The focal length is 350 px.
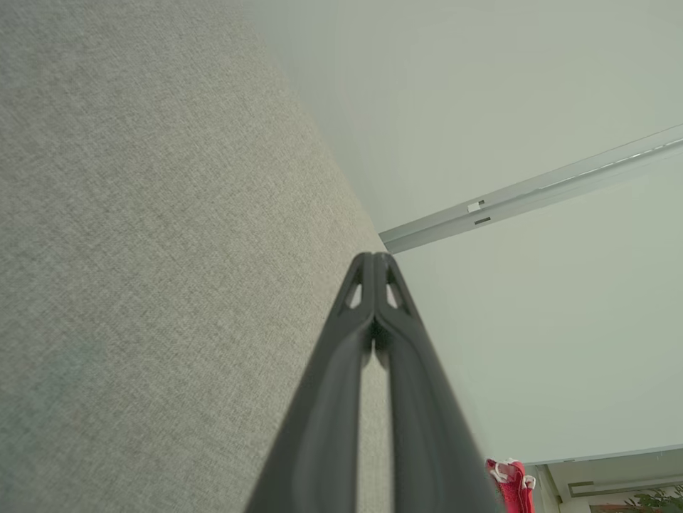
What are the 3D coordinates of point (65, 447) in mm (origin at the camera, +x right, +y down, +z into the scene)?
(-98, 68, 125)

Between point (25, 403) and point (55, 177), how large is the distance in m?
0.086

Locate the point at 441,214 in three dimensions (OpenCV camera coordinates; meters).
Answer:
(0.224, -0.096, 0.757)

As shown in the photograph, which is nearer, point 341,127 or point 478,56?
point 478,56

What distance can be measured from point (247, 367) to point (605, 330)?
0.968 metres

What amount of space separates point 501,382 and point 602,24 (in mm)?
900

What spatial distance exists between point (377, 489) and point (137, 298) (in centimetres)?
23.3

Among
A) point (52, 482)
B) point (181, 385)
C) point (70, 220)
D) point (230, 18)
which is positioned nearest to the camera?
point (52, 482)

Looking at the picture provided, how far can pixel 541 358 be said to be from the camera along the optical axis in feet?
3.032

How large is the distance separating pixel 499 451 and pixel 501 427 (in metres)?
0.138

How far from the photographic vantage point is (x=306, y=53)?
629 mm

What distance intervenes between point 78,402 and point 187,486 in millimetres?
61

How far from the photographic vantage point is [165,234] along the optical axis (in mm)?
179

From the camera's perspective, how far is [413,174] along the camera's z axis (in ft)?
2.352

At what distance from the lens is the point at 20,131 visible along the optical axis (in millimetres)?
136

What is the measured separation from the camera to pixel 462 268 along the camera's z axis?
831mm

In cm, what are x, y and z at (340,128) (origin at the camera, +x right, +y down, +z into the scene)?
(-0.1, -26.2, 69.5)

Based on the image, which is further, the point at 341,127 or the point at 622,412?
the point at 622,412

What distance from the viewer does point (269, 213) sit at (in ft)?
0.840

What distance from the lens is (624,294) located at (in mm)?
770

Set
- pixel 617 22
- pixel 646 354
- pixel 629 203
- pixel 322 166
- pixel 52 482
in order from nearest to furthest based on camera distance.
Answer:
pixel 52 482 → pixel 322 166 → pixel 617 22 → pixel 629 203 → pixel 646 354

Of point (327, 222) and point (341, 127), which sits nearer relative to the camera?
point (327, 222)

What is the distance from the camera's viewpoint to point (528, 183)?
2.228 feet
